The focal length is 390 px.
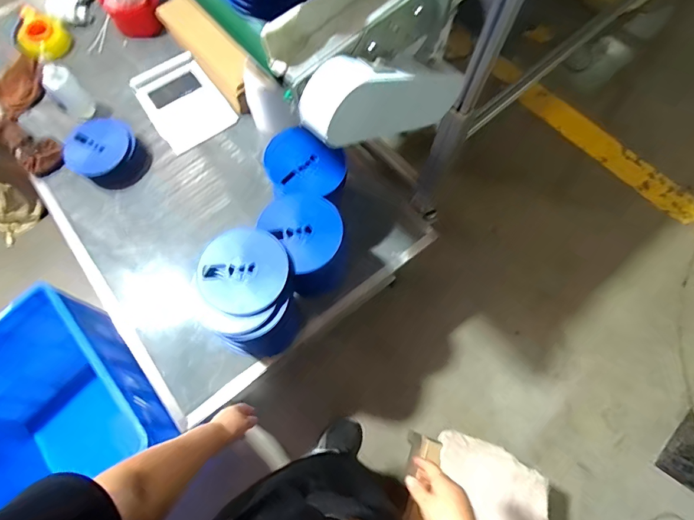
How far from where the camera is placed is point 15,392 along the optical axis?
1.178 metres

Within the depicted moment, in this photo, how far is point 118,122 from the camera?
103.9cm

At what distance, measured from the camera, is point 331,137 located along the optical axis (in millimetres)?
478

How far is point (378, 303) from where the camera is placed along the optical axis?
1.336 m

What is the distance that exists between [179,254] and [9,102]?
0.763 m

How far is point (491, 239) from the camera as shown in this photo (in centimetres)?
150.6

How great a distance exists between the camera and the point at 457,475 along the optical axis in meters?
0.980

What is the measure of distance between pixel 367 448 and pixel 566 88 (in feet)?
5.762

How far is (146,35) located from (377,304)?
113.8 cm

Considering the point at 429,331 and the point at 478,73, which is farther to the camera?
the point at 429,331

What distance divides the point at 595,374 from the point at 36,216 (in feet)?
7.042

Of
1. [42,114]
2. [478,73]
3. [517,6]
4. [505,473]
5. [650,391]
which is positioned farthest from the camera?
[650,391]

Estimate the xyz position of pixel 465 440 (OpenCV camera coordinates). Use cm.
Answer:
(30.8, 47.3, 103.6)

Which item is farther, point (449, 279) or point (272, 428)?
point (449, 279)

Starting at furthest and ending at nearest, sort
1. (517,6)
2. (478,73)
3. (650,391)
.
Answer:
1. (650,391)
2. (478,73)
3. (517,6)

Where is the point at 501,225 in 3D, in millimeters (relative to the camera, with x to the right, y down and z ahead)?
(593, -133, 1534)

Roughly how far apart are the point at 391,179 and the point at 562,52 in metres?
0.656

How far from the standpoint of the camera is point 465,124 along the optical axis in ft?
3.411

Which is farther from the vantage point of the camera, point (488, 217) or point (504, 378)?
point (488, 217)

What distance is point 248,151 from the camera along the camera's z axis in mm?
1133

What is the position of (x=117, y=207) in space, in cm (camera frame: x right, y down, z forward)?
(-64.1, -14.7, 106.3)

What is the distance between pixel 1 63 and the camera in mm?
1122

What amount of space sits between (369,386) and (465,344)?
1.175 feet
